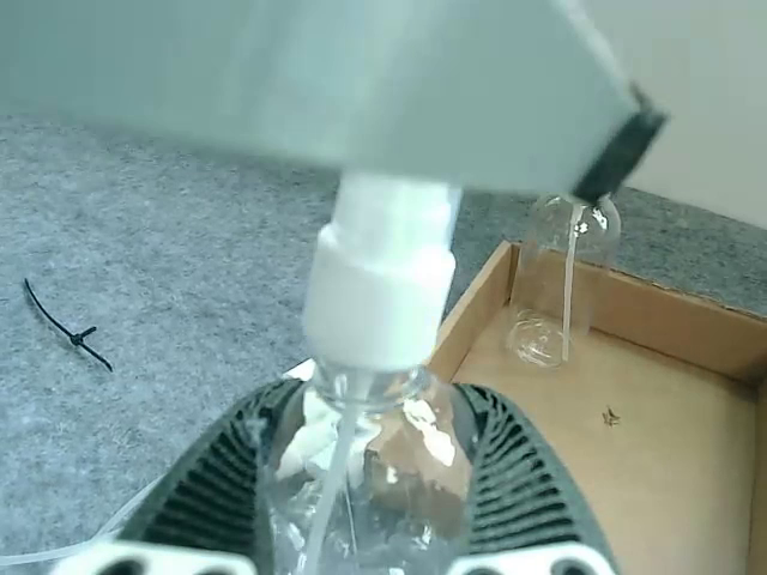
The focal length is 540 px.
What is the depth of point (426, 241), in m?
0.08
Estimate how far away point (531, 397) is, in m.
0.27
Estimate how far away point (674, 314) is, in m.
0.28
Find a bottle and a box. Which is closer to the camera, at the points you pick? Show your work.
Bottle: pixel (573, 236), depth ≈ 23.5 cm
Box: pixel (669, 362), depth ≈ 29.0 cm
Comparison: 23.5 < 29.0
Closer: bottle
